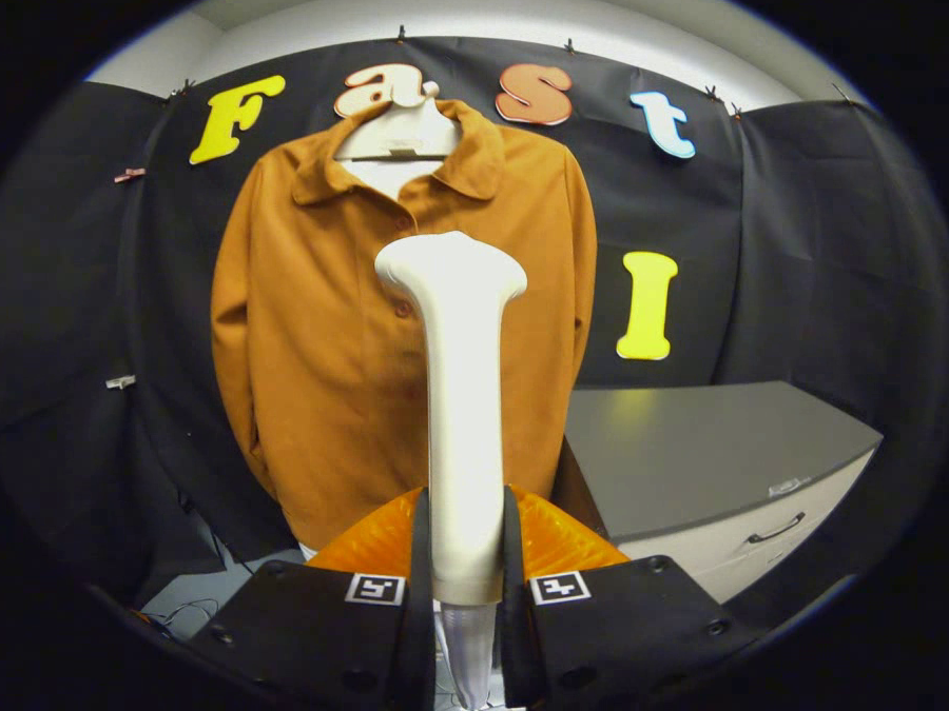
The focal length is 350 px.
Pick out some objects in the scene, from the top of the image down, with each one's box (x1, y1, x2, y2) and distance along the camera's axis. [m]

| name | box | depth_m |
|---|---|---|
| clothes hanger | [333, 81, 461, 161] | 0.317 |
| brown button-up coat | [211, 100, 596, 549] | 0.341 |
| yellow letter | [617, 251, 678, 360] | 0.770 |

